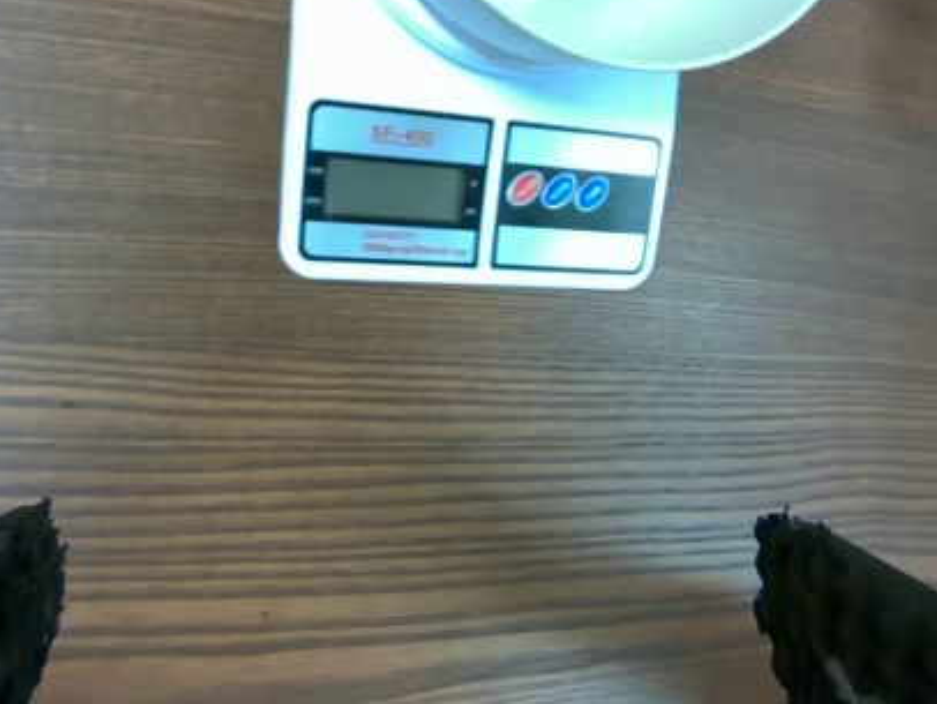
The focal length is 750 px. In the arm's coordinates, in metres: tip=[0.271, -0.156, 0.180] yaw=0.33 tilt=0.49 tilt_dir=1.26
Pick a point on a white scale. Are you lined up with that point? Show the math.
White scale: pixel (478, 169)
Spot straight below the gripper: (265, 344)
Error right in the image: about 0.076 m
Error up in the image: about 0.065 m
Image right, in the arm's axes = (cos(yaw), sin(yaw)) = (cos(0.33), sin(0.33)) = (0.946, 0.324)
Image up, in the arm's axes = (-sin(yaw), cos(yaw)) = (-0.324, 0.946)
Move = error right * image right + error up * image up = 0.076 * (0.946, 0.324) + 0.065 * (-0.324, 0.946) = (0.051, 0.086) m
Target = tip + move = (0.271, -0.156) + (0.051, 0.086) = (0.322, -0.070) m
Length of the move = sqrt(0.051^2 + 0.086^2) = 0.100 m
Lined up (within 0.02 m)? 0.100 >= 0.02, so no
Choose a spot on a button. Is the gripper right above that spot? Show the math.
Button: pixel (559, 188)
Spot straight below the gripper: (265, 344)
Error right in the image: about 0.109 m
Error up in the image: about 0.060 m
Image right, in the arm's axes = (cos(yaw), sin(yaw)) = (cos(0.33), sin(0.33)) = (0.946, 0.324)
Image up, in the arm's axes = (-sin(yaw), cos(yaw)) = (-0.324, 0.946)
Move = error right * image right + error up * image up = 0.109 * (0.946, 0.324) + 0.060 * (-0.324, 0.946) = (0.084, 0.092) m
Target = tip + move = (0.271, -0.156) + (0.084, 0.092) = (0.355, -0.064) m
Length of the move = sqrt(0.084^2 + 0.092^2) = 0.125 m
Lined up (within 0.02 m)? 0.125 >= 0.02, so no
